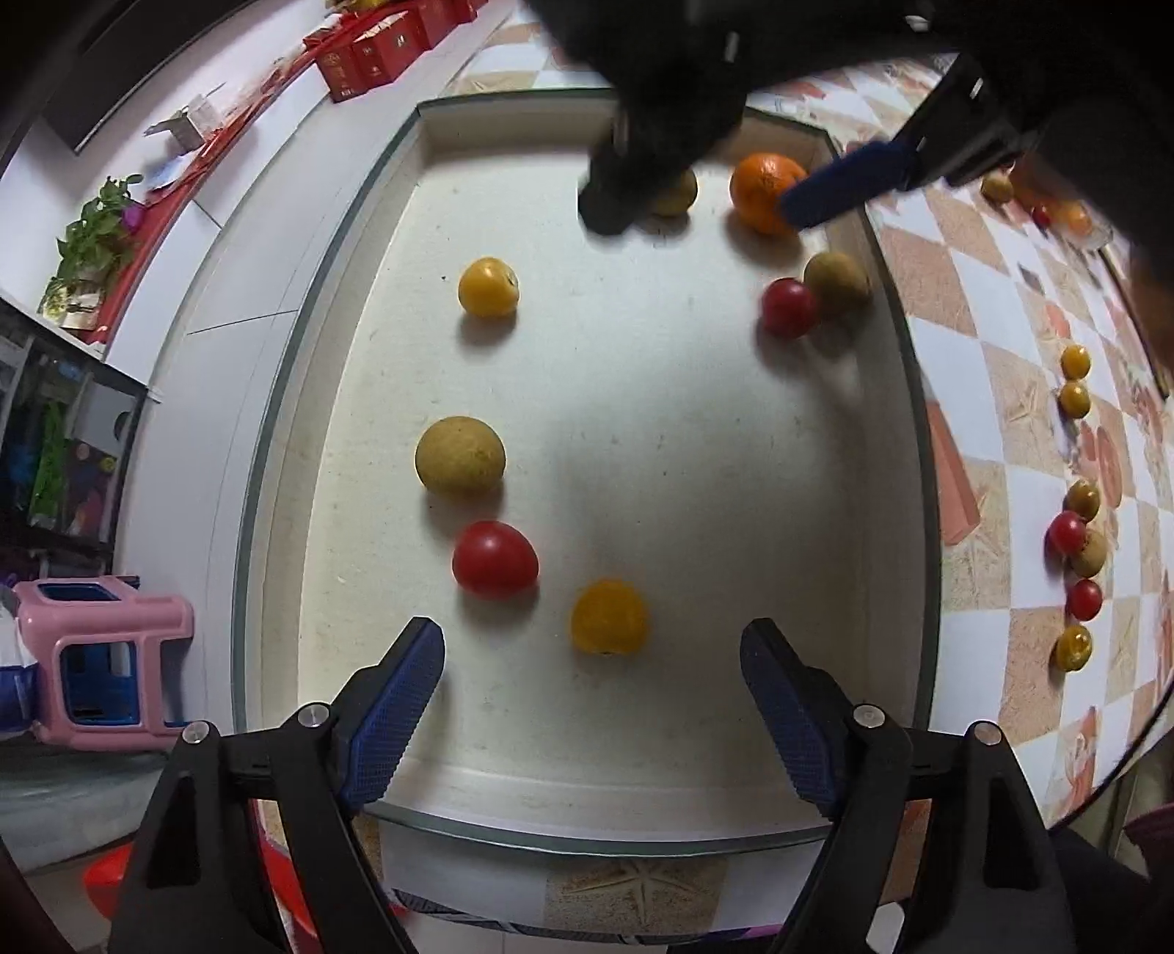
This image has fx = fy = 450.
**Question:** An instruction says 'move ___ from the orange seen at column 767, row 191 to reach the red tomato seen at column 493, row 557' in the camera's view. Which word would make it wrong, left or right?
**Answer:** Right

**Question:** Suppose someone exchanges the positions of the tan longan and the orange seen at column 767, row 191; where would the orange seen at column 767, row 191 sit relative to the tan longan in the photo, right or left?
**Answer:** Left

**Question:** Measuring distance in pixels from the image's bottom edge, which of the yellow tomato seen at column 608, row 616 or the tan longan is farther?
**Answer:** The tan longan

